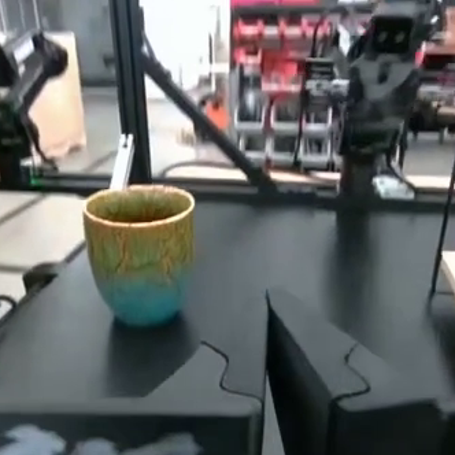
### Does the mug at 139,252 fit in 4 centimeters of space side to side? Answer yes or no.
No

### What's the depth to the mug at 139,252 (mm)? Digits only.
363

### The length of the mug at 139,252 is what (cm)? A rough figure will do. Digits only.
13

